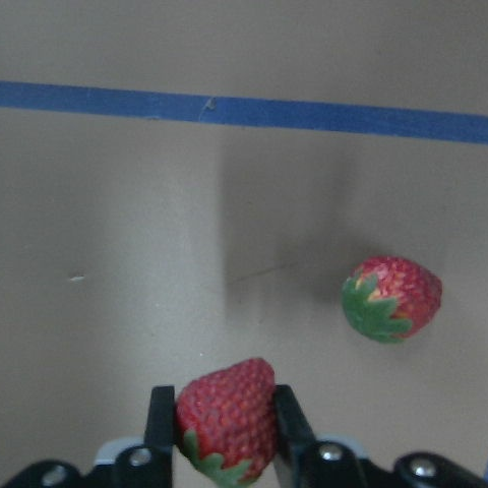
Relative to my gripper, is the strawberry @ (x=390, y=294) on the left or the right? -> right
